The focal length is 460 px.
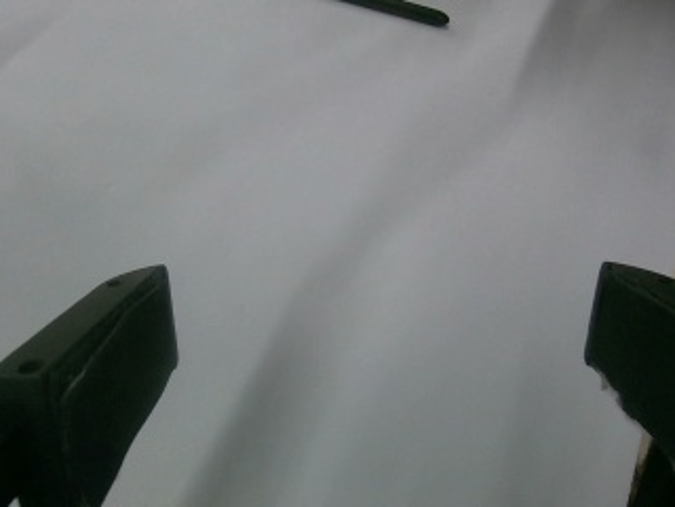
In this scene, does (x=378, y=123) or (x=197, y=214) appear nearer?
(x=197, y=214)

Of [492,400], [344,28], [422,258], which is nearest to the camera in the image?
[492,400]

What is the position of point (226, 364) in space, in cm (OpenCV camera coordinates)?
(-3.8, 3.8, 15.8)

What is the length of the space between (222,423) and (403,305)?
0.254ft

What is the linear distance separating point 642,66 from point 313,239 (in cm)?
22.1

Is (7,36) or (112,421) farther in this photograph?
(7,36)

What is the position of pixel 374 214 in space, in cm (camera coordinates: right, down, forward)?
(1.5, -1.6, 19.2)

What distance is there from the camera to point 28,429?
58mm

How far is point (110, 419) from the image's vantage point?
0.226 feet

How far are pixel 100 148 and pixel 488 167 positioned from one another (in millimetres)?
169

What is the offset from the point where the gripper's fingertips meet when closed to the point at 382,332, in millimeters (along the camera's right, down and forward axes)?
(8, 22, 57)

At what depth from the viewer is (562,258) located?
19.6 cm

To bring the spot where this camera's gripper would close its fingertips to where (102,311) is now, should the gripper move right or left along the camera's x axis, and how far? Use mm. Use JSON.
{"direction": "left", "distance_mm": 46}

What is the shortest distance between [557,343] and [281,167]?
0.434 feet

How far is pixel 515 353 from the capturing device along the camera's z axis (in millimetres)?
175

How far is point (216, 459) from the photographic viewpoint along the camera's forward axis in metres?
0.145

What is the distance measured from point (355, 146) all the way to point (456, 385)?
109 mm

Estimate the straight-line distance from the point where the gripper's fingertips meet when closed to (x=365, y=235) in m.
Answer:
0.075

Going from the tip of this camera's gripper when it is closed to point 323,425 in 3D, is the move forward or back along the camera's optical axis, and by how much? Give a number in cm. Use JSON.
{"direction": "forward", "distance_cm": 4.1}

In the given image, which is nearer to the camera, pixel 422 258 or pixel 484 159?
pixel 422 258

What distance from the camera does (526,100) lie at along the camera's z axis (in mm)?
233

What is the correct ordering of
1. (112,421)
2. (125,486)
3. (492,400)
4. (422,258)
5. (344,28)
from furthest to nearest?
1. (344,28)
2. (422,258)
3. (492,400)
4. (125,486)
5. (112,421)

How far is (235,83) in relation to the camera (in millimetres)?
211

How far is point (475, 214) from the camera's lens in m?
0.199

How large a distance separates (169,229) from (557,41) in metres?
0.233

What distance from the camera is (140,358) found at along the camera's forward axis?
3.06 inches

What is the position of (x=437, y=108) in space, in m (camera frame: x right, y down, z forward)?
(0.049, -0.070, 0.222)
